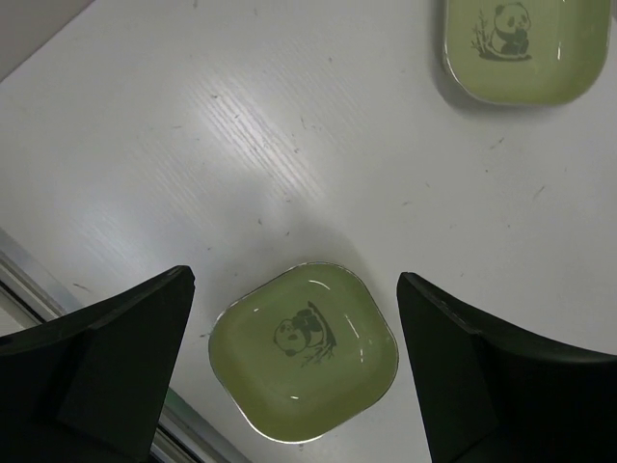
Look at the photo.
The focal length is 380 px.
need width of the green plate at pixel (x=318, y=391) roughly 5.7in
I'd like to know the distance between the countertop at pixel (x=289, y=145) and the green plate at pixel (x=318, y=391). roughly 8.9in
